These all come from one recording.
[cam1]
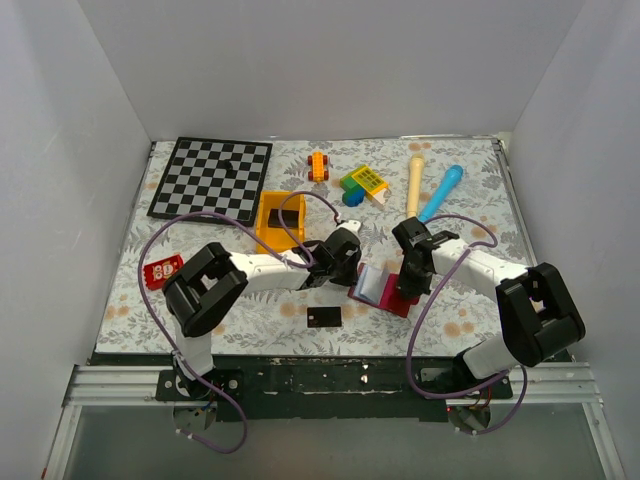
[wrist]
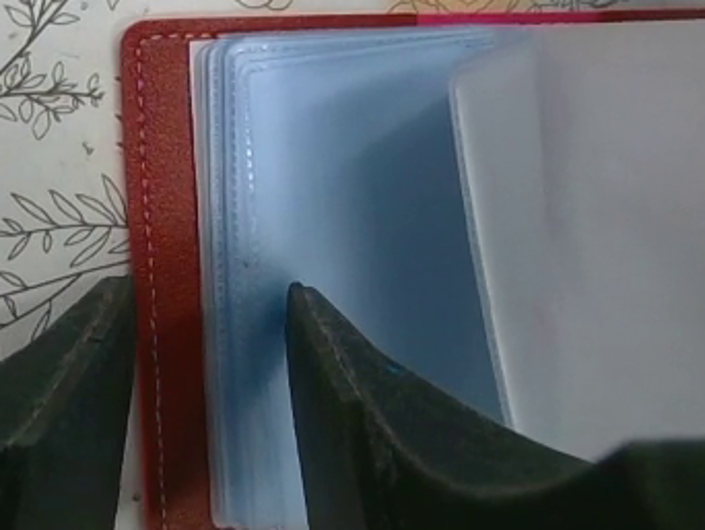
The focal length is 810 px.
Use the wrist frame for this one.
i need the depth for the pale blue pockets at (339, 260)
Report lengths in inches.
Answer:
6.4 inches.
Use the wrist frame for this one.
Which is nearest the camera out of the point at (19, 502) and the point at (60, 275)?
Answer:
The point at (19, 502).
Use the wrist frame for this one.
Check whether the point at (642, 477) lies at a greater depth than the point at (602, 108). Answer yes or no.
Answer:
No.
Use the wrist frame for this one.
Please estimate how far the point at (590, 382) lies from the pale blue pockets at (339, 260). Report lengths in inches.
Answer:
2.1 inches.
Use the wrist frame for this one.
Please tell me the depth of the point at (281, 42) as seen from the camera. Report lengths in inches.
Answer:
5.8 inches.
